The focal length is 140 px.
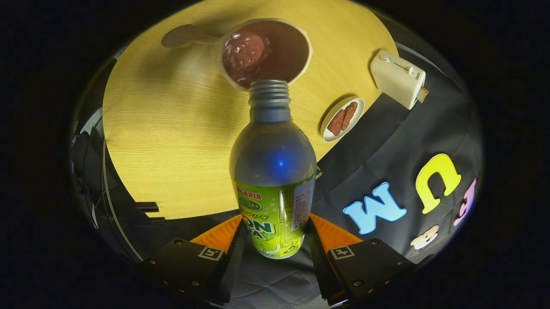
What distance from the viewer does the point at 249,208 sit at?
93 millimetres

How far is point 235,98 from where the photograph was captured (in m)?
0.21

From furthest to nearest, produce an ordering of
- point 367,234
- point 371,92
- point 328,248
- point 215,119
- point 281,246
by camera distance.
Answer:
point 367,234
point 371,92
point 215,119
point 281,246
point 328,248

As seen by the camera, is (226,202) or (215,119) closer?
(215,119)

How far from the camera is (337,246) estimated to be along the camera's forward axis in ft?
0.25

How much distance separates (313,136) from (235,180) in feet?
1.22

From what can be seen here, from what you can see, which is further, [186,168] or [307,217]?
[186,168]

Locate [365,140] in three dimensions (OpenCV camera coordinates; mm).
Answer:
(423, -109, 596)

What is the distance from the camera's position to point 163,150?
0.671ft

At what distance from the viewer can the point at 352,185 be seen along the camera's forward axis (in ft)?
2.15

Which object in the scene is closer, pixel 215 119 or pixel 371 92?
pixel 215 119

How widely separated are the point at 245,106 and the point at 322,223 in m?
0.24

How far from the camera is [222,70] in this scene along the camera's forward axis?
0.09 m

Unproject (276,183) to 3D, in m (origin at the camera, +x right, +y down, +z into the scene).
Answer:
(-0.001, 0.016, 0.079)

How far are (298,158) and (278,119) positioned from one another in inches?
1.18

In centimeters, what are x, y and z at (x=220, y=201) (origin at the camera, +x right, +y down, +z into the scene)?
(-21.1, 16.8, 45.5)

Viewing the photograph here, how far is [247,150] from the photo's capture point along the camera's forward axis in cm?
8.0

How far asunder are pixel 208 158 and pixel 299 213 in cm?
26.3

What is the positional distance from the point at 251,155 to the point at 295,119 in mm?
282

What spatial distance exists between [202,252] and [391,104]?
809 mm

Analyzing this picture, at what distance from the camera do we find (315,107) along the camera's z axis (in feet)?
1.05

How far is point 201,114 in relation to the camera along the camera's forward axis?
0.20 m

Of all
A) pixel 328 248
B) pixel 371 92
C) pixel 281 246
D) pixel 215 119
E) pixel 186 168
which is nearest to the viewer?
pixel 328 248
